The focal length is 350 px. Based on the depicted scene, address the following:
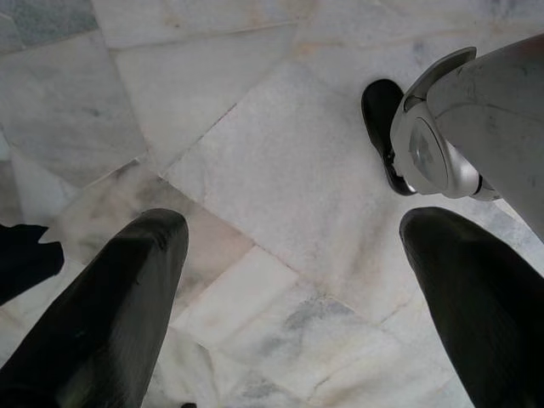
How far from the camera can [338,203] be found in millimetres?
621

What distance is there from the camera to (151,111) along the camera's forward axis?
0.62m

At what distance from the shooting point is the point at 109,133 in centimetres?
64.7

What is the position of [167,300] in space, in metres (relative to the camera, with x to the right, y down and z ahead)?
(-0.027, 0.024, 0.086)

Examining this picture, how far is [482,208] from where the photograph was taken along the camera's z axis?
0.59 m

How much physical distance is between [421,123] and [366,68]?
1.084 feet

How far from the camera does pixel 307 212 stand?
0.64 metres

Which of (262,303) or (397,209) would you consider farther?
(262,303)

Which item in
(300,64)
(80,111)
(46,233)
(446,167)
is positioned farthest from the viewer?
(46,233)

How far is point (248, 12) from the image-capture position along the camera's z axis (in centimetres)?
54.5

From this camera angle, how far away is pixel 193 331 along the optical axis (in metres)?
0.77

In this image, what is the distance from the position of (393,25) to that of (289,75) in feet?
0.57

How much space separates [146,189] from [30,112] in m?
0.27

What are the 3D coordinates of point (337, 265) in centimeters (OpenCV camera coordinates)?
(11.7, 11.5, 65.8)

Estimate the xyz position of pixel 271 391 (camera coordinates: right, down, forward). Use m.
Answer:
(-0.009, 0.425, 0.790)

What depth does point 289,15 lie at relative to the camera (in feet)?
1.77

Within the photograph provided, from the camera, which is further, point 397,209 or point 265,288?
point 265,288

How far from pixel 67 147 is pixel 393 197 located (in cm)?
62.3

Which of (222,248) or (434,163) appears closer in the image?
(434,163)

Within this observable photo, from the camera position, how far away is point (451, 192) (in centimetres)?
25.1

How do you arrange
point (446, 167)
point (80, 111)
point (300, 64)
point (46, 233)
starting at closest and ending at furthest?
point (446, 167) → point (300, 64) → point (80, 111) → point (46, 233)

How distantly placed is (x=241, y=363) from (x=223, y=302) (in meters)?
0.16

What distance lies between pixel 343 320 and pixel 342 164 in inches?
12.46
